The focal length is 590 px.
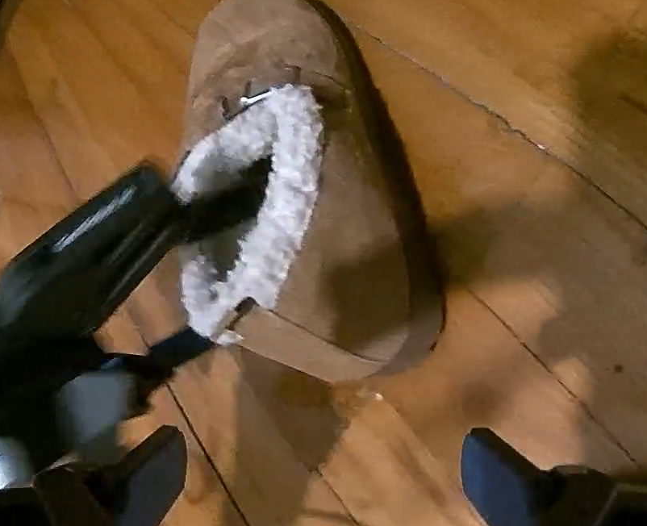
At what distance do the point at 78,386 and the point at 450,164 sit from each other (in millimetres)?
192

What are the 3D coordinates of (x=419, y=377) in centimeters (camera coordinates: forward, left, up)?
(27.7, -4.6, -5.4)

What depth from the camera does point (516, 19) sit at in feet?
0.855

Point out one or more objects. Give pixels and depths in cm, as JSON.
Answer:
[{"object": "brown suede slipper", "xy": [361, 190], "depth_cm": 26.9}]

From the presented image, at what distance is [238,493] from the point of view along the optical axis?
0.355 metres

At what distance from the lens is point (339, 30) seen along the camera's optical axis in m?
0.334

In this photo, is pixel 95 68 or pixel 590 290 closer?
pixel 590 290

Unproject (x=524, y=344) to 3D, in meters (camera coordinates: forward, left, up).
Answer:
(0.244, -0.086, -0.034)

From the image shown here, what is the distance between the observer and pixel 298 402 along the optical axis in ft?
1.078

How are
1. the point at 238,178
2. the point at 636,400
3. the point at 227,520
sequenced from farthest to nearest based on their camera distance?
1. the point at 227,520
2. the point at 238,178
3. the point at 636,400

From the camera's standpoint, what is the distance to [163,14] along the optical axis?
0.505 meters

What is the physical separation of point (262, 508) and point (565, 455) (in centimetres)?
19.1

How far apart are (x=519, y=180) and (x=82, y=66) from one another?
0.551 meters

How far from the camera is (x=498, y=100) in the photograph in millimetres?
264

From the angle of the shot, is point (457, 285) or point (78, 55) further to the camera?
point (78, 55)

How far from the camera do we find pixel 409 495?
0.271m

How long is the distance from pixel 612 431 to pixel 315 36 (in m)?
0.245

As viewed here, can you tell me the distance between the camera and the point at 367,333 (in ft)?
0.873
